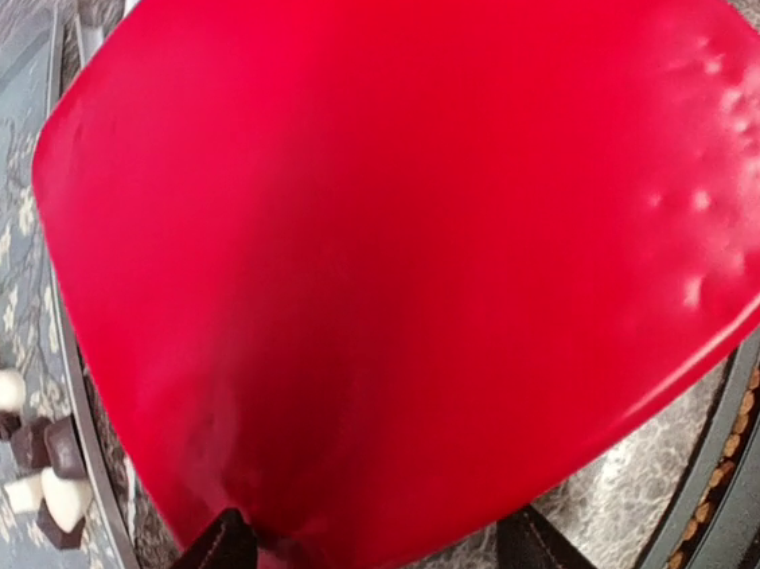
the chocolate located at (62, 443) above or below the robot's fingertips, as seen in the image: above
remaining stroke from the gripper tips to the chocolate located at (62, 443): 6.3 cm
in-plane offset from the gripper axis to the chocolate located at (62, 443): 14.1 cm left, 4.9 cm down
